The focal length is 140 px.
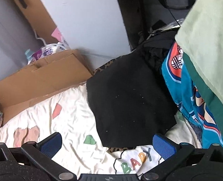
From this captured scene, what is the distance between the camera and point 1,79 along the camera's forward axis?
0.669 meters

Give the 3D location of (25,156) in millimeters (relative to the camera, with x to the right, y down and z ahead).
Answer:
(-54, 40, 72)

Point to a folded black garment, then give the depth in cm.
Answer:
(129,100), 49.2 cm

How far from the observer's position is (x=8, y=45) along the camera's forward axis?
0.573 metres

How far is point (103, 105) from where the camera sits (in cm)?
49.3

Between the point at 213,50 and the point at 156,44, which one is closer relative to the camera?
the point at 213,50

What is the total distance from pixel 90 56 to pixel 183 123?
1.550ft

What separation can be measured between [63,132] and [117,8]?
0.543 m

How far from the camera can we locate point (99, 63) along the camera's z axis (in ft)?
2.175

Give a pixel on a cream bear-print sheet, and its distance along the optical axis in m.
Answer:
[72,124], 0.593 m

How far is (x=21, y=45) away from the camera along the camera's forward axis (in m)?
0.674

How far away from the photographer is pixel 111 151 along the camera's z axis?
0.481 m

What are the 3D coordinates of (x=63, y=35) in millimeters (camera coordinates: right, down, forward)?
(-185, -218, 513)

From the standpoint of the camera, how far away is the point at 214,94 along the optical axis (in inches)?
9.47

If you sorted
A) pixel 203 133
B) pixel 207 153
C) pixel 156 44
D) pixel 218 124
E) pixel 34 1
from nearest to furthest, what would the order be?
pixel 207 153, pixel 218 124, pixel 203 133, pixel 156 44, pixel 34 1

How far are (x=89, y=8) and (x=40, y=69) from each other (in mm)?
326

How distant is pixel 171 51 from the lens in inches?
15.75

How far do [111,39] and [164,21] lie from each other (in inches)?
12.60

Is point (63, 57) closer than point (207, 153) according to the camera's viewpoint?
No
